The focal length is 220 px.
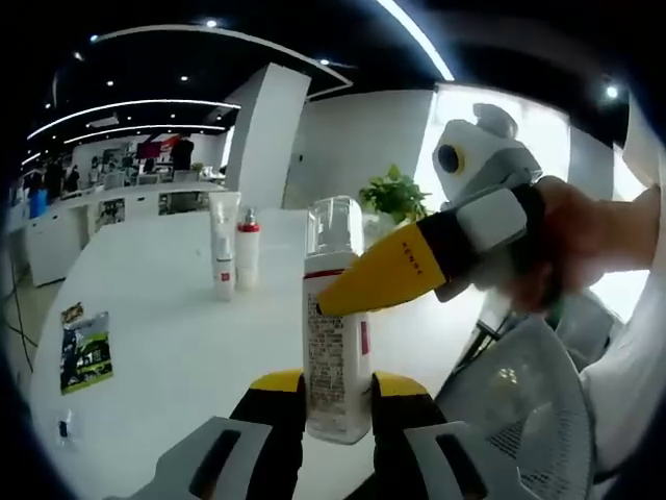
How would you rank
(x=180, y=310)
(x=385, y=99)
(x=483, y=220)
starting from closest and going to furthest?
(x=483, y=220) → (x=180, y=310) → (x=385, y=99)

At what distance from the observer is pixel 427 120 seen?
1995 millimetres

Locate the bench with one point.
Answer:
(156, 353)

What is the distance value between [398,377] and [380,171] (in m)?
2.785

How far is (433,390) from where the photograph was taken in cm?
26.7

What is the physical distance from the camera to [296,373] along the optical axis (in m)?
0.098

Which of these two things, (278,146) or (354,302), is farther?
(278,146)

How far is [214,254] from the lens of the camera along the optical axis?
12.84 inches

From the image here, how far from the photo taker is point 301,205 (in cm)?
340.4

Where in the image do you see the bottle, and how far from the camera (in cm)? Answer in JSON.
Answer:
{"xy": [335, 344], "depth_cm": 8.8}

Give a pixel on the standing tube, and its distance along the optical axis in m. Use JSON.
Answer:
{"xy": [223, 245], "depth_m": 0.323}

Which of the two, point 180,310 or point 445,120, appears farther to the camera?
point 445,120

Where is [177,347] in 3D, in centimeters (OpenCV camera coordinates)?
(-22.9, 10.4, 23.4)

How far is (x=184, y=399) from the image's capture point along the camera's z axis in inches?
6.77

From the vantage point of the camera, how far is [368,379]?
9.1 centimetres

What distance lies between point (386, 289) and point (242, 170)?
281.1cm

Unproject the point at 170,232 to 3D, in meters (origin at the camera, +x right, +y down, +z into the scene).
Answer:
(-0.606, -0.142, 0.601)

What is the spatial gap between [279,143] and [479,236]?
3.002 meters

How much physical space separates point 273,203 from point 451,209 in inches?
119.60

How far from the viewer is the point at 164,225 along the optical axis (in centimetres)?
66.1
